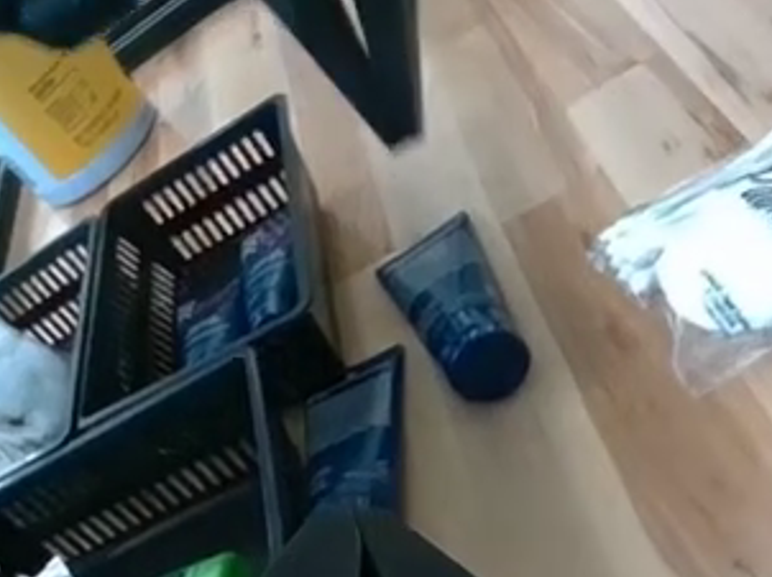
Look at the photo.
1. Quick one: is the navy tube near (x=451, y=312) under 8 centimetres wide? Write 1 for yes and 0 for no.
1
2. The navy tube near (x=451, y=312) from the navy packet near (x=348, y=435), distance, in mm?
57 millimetres.
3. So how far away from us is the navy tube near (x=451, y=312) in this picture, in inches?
11.6 inches.
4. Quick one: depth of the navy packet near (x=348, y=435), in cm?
30.2 centimetres.
